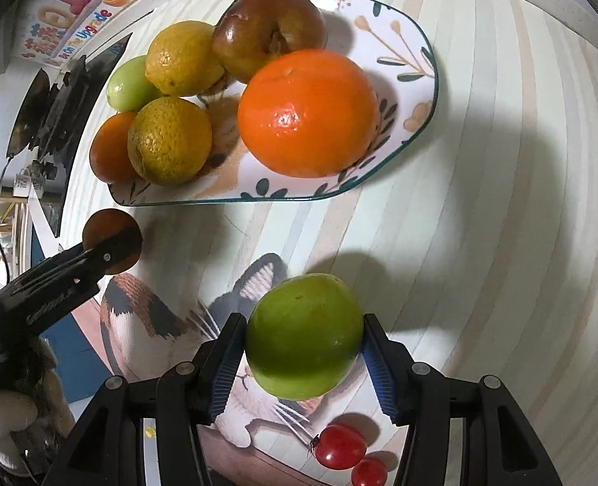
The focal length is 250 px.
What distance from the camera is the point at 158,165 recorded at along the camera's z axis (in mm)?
127

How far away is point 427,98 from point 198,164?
0.433 ft

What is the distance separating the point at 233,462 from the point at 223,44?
1.016ft

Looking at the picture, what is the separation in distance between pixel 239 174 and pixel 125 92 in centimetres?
13.4

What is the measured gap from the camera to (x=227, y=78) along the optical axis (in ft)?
0.535

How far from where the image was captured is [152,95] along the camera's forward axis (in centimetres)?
16.0

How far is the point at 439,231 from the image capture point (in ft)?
0.390

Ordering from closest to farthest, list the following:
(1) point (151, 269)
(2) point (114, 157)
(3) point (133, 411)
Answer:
1. (3) point (133, 411)
2. (2) point (114, 157)
3. (1) point (151, 269)

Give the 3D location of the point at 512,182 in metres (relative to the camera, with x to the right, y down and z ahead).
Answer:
(0.119, -0.036, 0.103)

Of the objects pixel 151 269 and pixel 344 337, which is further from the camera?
pixel 151 269

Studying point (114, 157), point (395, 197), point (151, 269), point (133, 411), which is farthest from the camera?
point (151, 269)

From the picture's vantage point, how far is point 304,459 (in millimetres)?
140

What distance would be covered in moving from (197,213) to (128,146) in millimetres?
71

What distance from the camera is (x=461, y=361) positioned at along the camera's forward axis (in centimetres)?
11.0

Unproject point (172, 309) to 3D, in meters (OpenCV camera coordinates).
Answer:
(-0.102, 0.052, 0.182)

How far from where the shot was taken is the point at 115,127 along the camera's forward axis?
0.144 meters

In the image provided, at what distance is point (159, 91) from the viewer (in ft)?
0.529

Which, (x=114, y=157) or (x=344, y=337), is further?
(x=114, y=157)

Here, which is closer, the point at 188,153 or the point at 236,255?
the point at 188,153

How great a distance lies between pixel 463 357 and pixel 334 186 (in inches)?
4.55

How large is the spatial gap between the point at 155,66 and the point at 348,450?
0.888 ft

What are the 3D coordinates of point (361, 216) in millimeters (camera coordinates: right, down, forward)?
(33, -15, 134)

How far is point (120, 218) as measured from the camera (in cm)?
16.3
